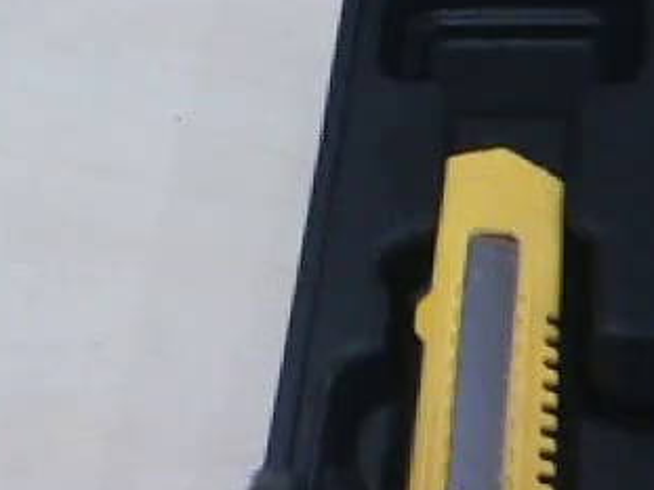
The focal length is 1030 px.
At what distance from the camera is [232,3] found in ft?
0.860

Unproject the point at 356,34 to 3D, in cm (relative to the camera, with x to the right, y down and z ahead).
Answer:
(0.6, -4.2, 21.1)

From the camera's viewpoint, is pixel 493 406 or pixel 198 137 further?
pixel 198 137

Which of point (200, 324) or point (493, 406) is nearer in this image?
point (493, 406)

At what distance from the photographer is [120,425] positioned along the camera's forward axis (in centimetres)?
21.3

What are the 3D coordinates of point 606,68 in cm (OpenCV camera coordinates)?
(5.6, -3.5, 21.5)

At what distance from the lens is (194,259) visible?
0.752ft

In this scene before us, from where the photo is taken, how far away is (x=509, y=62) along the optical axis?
22.1 cm

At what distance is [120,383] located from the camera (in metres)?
0.217

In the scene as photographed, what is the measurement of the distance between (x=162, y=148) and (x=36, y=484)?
83mm

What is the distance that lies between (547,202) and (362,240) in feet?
0.110

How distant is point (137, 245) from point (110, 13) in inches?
2.73

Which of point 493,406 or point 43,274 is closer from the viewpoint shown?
point 493,406

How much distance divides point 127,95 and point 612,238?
128 millimetres

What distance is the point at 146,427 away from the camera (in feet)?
0.695

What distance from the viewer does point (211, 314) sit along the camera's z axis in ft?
0.728

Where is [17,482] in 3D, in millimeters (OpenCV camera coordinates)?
(-64, 49, 210)

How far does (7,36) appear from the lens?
0.881ft

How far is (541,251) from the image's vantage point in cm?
18.4

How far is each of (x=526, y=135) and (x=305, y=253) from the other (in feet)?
0.165
